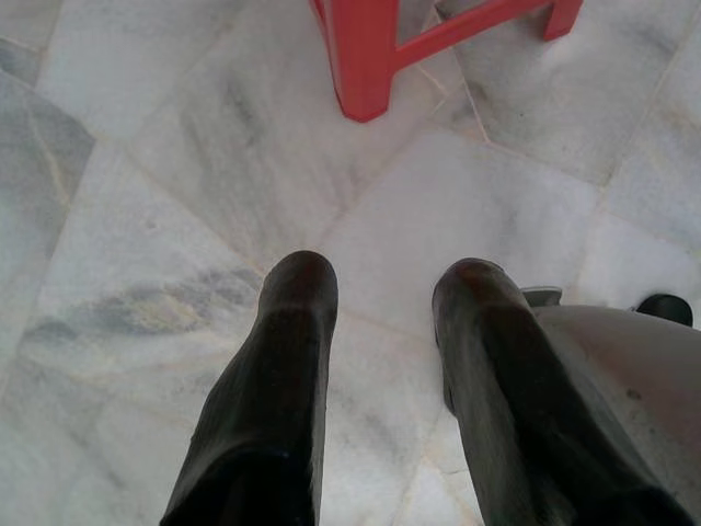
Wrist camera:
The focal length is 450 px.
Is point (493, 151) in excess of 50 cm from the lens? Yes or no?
yes
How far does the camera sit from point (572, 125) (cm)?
59.9 cm
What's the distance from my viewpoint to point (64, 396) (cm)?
66.9 cm
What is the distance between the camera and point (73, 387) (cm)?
66.7 cm
